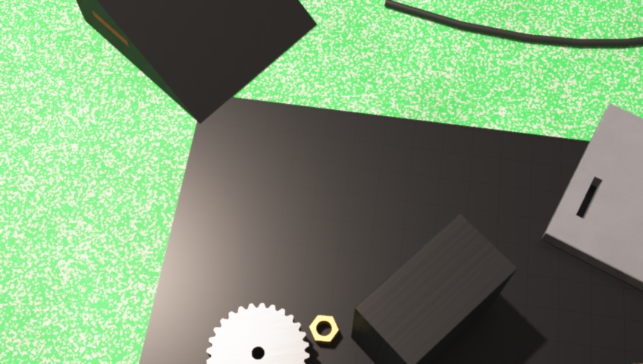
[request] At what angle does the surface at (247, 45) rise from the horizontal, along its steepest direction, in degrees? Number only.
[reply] 32
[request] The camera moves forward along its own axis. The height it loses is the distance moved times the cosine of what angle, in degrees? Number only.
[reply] 25
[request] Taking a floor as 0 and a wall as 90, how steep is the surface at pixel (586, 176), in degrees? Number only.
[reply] 0
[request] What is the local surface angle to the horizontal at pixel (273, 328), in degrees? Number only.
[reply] 0
